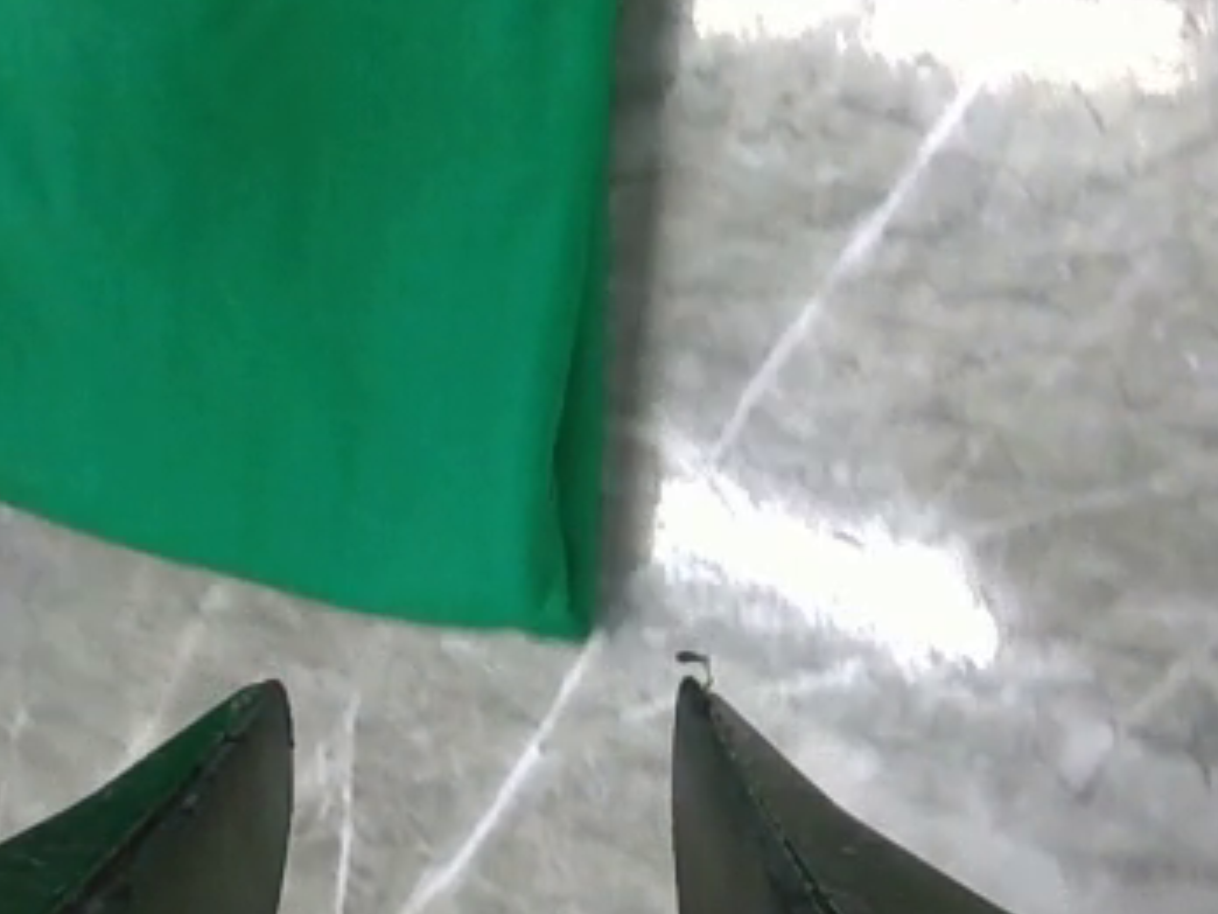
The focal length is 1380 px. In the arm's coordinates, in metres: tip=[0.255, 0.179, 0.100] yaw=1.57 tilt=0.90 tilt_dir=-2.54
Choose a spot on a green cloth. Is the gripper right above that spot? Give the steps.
Green cloth: pixel (222, 12)
Going straight down, the gripper lands at: (823, 589)
Error right in the image: about -0.119 m
Error up in the image: about 0.100 m
Image right, in the arm's axes = (cos(yaw), sin(yaw)) = (cos(1.57), sin(1.57)) = (0.001, 1.000)
Image up, in the arm's axes = (-sin(yaw), cos(yaw)) = (-1.000, 0.001)
Move = error right * image right + error up * image up = -0.119 * (0.001, 1.000) + 0.100 * (-1.000, 0.001) = (-0.100, -0.119) m
New position = tip + move = (0.255, 0.179) + (-0.100, -0.119) = (0.155, 0.060) m
Length of the move = sqrt((-0.100)^2 + (-0.119)^2) = 0.155 m
Lined up (within 0.02 m)? 0.155 >= 0.02, so no
